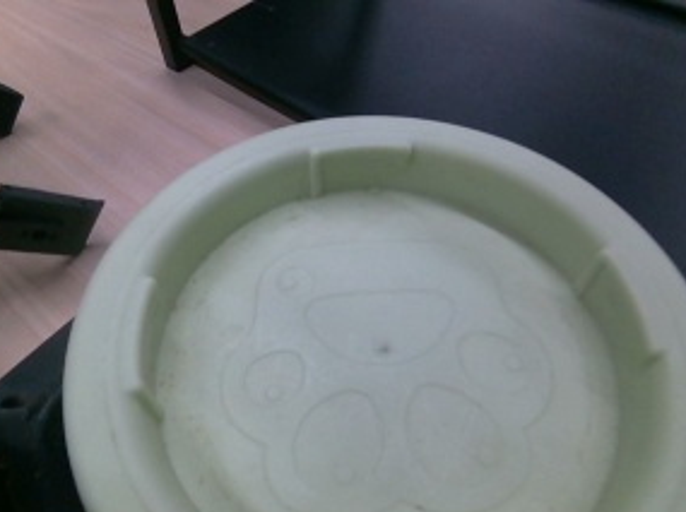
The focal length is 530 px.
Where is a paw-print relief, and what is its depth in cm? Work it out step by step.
Pixel: (388, 385)
Edges: (224, 389), (551, 372)
Apparent span = sqrt((551 - 224)^2 + (389 - 372)^2) = 327 px
Actual span ≈ 4.5 cm
Distance = focal length * actual span / apparent span = 530 * 4.5 / 327 = 7.3 cm
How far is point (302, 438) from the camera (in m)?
0.067
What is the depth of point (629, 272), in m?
0.072
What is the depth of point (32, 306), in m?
0.198
